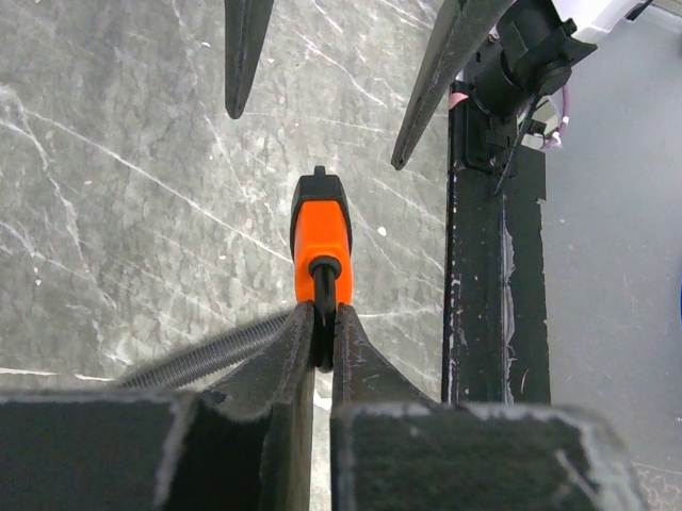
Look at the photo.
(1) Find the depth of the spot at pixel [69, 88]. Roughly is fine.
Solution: 42 cm
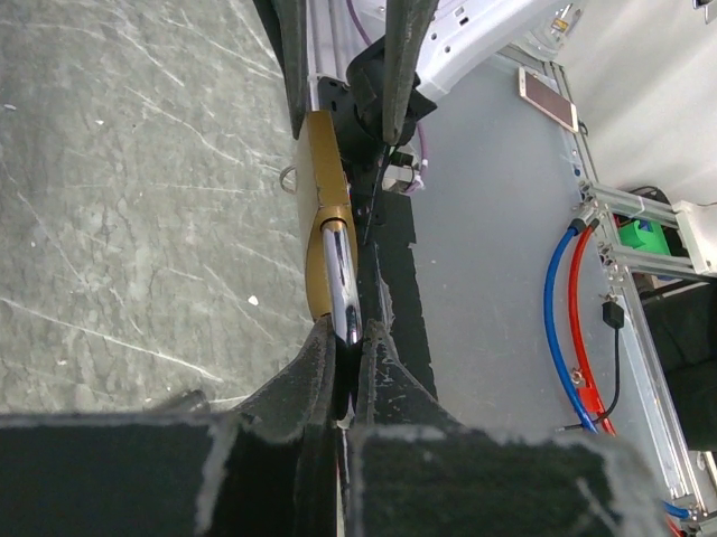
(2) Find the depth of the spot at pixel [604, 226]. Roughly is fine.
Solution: 81 cm
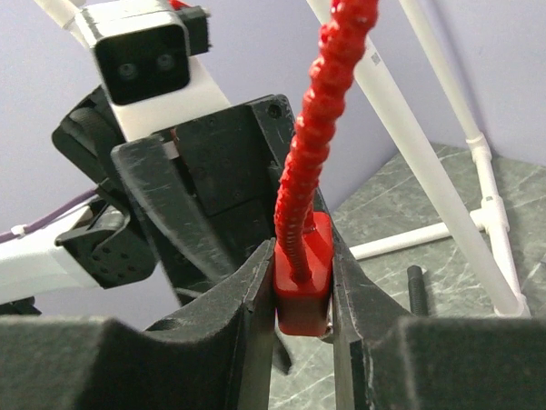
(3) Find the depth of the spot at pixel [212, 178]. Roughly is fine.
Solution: 21 cm
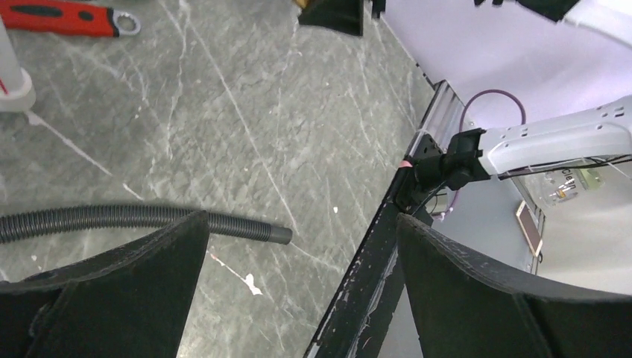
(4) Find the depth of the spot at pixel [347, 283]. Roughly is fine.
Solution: 50 cm
